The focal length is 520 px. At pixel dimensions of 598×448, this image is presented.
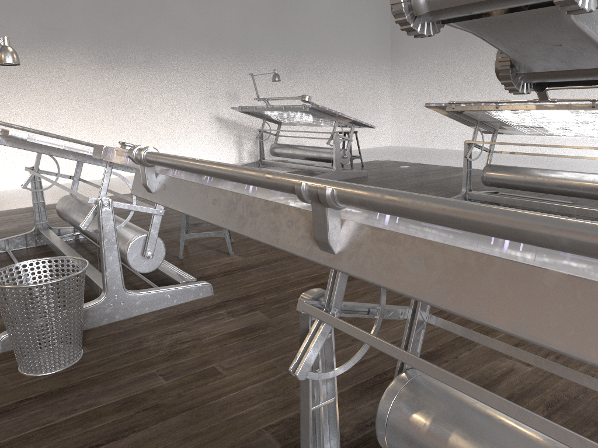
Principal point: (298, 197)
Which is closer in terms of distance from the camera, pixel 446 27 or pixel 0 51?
pixel 0 51

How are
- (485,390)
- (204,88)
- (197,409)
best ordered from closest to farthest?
(485,390) < (197,409) < (204,88)

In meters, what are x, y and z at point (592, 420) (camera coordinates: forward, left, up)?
(1.55, -0.88, -0.67)

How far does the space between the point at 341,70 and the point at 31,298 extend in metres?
7.65

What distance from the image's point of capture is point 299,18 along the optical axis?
879cm

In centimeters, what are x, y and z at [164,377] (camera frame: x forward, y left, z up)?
(189, 49, -66)

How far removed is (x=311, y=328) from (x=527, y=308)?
2.63 feet

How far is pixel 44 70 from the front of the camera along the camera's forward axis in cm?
660

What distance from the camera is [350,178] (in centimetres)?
638

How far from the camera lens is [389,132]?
1042 centimetres

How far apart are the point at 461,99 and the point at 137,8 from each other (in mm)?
5446

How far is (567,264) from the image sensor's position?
10.2 inches

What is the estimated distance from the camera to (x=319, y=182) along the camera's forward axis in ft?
1.26

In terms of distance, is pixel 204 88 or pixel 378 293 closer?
pixel 378 293

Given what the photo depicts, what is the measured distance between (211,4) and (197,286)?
625cm

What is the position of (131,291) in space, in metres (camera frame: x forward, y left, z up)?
(2.42, 0.79, -0.45)

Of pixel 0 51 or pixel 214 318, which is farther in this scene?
pixel 0 51

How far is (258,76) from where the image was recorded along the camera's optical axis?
27.8 feet

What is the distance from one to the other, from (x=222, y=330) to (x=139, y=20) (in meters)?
6.12

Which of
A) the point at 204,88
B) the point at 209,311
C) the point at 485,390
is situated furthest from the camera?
the point at 204,88

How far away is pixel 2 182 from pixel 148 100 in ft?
7.15

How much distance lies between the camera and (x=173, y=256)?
11.1 ft

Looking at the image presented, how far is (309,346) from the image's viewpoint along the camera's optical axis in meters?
1.02
